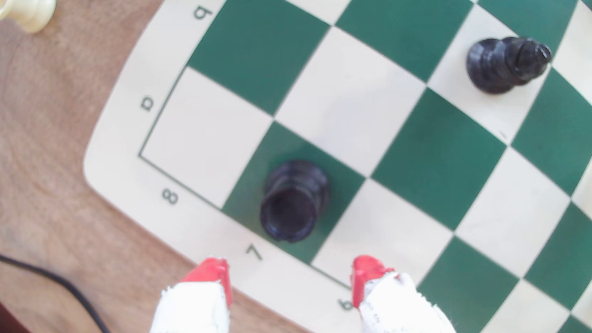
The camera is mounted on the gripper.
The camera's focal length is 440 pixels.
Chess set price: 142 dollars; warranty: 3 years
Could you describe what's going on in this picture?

A green and white chessboard lies on a wooden surface, seen from above, with two black chess pieces standing on it. The red-tipped fingers of a gripper reach in from the bottom edge, near one of the black pieces. Part of a cream-coloured piece shows at the top left, and a dark cable runs along the lower left.

Estimate the distance from the camera to the point seen at (x=23, y=7). [inches]

roughly 4.8 inches

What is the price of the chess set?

142 dollars

Give an estimate of the distance between the point seen at (x=23, y=7) and the black bishop seen at (x=507, y=64). [inches]

roughly 6.8 inches

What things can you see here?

chessboard, black chess pieces, cream piece, cable, gripper fingers

